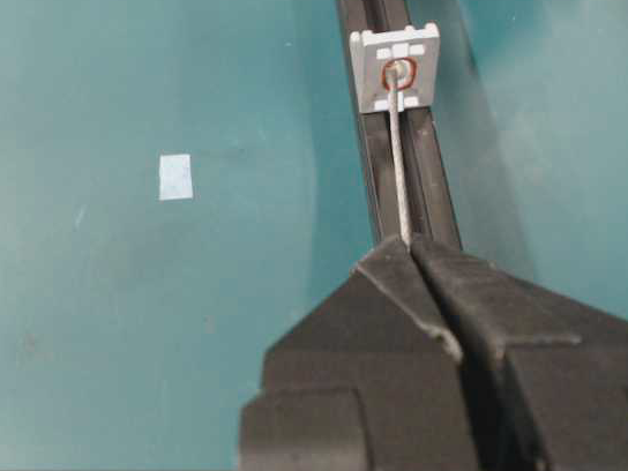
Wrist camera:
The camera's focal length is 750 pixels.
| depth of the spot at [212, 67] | 27 cm |
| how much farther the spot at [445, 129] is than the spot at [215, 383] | 4 cm |
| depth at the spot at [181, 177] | 25 cm |
